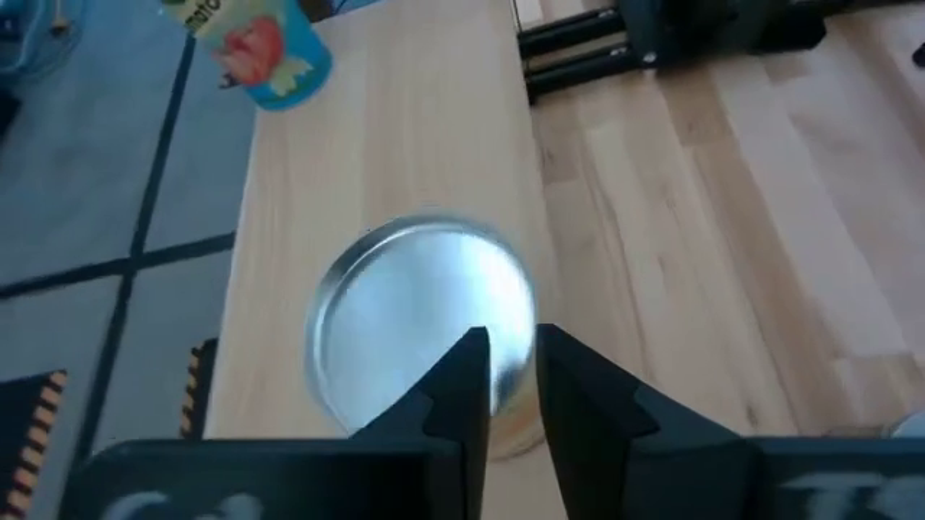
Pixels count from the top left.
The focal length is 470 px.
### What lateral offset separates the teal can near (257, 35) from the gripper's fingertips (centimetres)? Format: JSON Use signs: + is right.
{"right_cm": -13.2}

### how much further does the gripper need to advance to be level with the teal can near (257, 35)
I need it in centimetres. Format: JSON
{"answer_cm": 20.2}

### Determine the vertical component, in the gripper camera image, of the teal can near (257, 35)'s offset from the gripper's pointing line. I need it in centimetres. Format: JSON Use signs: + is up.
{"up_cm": 8.9}

